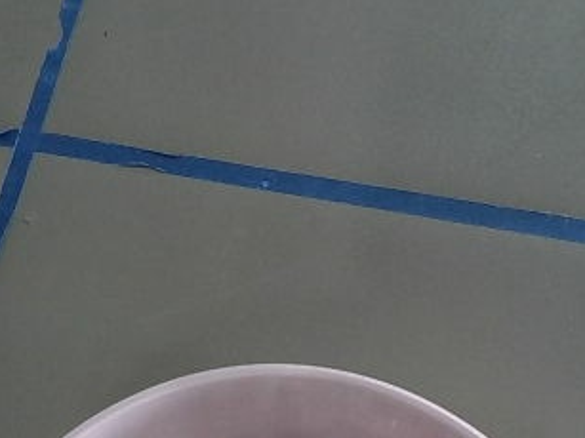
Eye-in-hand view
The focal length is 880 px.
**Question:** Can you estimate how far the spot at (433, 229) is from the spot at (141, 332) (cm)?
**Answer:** 13.0 cm.

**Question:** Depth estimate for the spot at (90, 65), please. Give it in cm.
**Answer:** 42.0 cm.

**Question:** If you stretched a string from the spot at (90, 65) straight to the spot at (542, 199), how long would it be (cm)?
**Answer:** 21.4 cm.

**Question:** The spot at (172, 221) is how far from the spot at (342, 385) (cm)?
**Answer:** 15.2 cm.

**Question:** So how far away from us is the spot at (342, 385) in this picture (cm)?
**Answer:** 25.9 cm.

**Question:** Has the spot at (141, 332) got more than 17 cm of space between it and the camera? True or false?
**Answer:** True.

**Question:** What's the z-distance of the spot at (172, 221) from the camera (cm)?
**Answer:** 38.7 cm.

